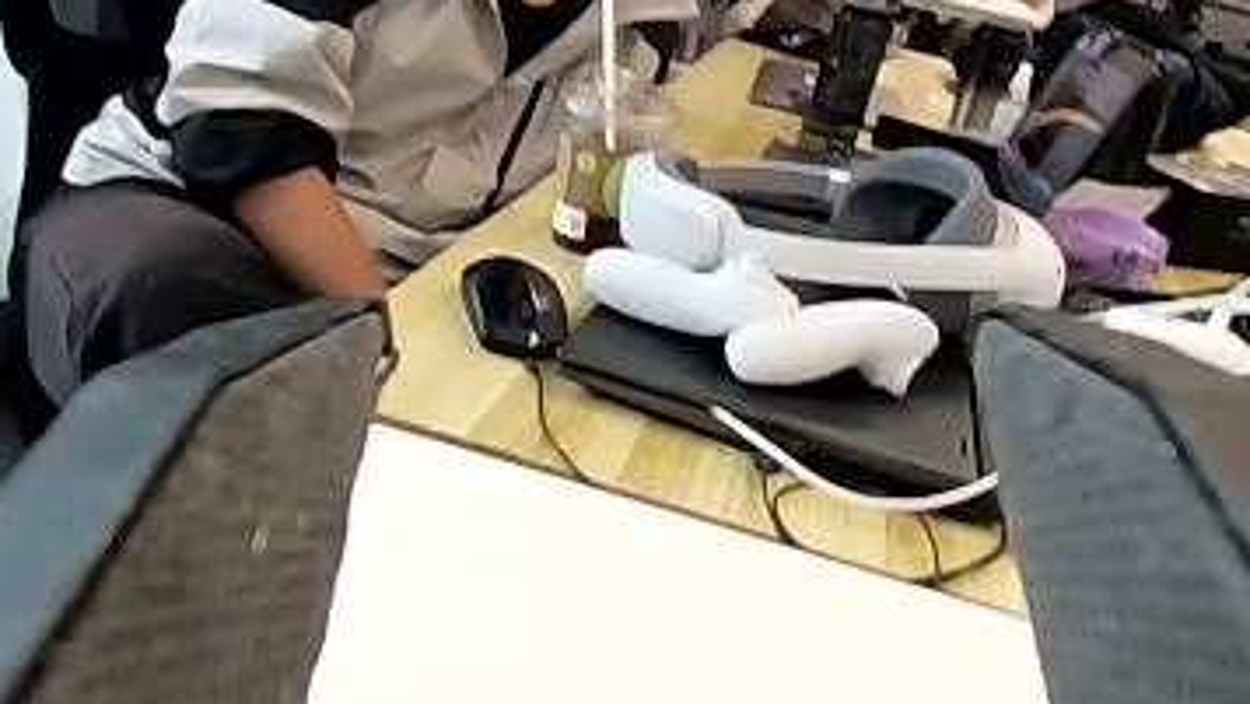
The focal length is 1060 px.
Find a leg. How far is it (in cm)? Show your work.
Location: (124, 264)
Edge pixels: (24, 312), (231, 225)
Apparent size = sqrt((231 - 24)**2 + (312 - 225)**2) = 225 px
Real size ~ 17.7 cm
Depth = focal length * real size / apparent size = 1060 * 17.7 / 225 = 83.4 cm
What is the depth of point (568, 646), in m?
0.42
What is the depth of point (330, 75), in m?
0.92
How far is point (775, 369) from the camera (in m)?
0.61
